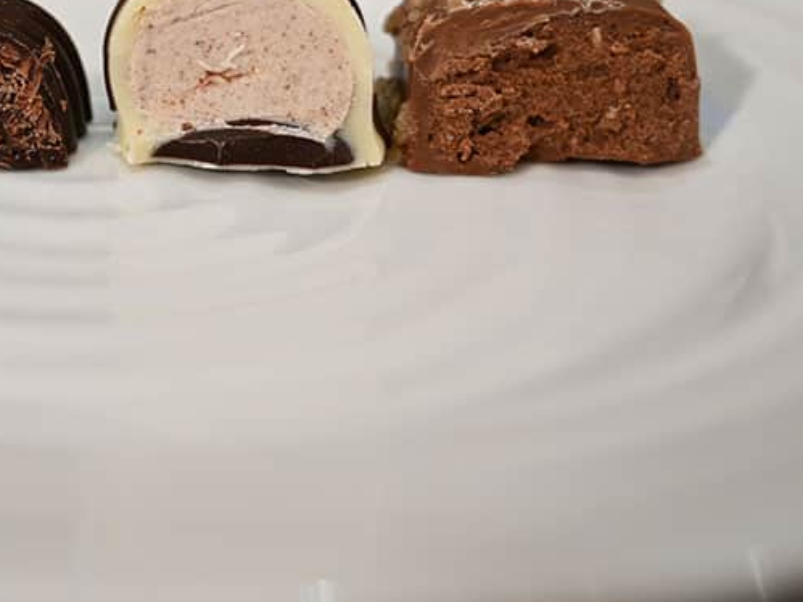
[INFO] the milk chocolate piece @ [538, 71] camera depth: 23.9 cm
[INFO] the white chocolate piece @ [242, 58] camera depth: 24.0 cm
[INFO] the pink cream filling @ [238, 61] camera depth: 24.0 cm
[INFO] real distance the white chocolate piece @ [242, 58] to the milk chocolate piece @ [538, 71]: 2.6 cm
